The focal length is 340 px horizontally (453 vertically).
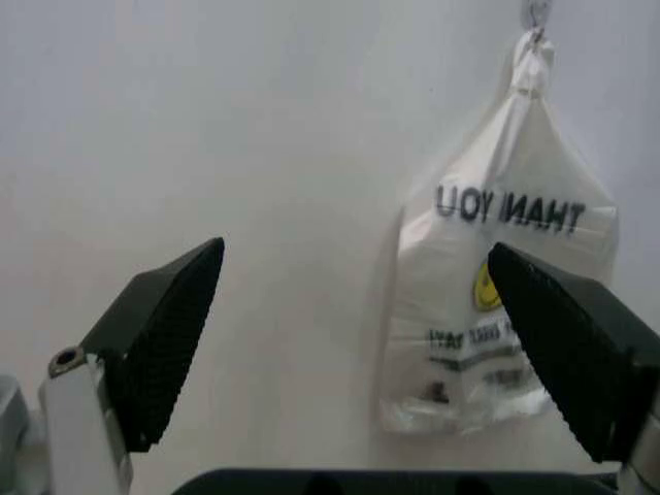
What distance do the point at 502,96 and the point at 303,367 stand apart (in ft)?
1.303

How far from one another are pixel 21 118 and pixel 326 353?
1.417 ft

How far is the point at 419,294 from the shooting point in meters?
0.449

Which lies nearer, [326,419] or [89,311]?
[89,311]

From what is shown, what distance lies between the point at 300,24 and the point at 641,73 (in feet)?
1.545

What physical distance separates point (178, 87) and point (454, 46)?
13.32 inches

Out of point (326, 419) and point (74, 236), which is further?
point (326, 419)

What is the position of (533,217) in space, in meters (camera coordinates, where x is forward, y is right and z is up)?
(0.479, 0.296, 0.034)

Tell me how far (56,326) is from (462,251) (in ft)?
1.776

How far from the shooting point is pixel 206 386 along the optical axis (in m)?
0.489

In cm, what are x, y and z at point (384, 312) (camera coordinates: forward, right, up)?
(49.7, 8.3, -7.1)

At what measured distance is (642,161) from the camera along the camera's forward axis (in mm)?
496

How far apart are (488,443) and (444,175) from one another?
1.281ft

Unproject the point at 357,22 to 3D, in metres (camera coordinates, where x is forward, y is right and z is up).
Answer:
(0.398, 0.035, 0.203)

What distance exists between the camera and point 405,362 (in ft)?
1.531

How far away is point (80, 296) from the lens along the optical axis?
433 mm

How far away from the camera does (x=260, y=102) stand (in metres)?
0.406

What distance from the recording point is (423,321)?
1.490 feet

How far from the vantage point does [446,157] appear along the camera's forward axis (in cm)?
45.1

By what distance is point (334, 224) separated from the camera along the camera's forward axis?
45.6 cm
